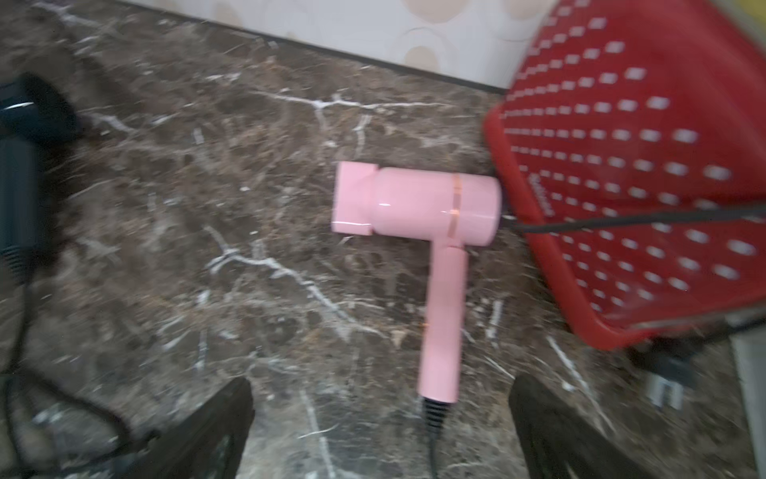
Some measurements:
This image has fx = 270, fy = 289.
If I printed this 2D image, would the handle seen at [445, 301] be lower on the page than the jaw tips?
no
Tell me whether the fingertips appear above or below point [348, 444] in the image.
above
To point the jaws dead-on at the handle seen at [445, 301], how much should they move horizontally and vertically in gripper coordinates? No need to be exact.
0.06 m to the right, then 0.07 m down
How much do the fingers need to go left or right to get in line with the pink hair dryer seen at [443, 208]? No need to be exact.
0.05 m to the right
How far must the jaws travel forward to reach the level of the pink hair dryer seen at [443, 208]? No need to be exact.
0.17 m
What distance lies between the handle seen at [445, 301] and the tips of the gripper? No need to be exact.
0.16 m
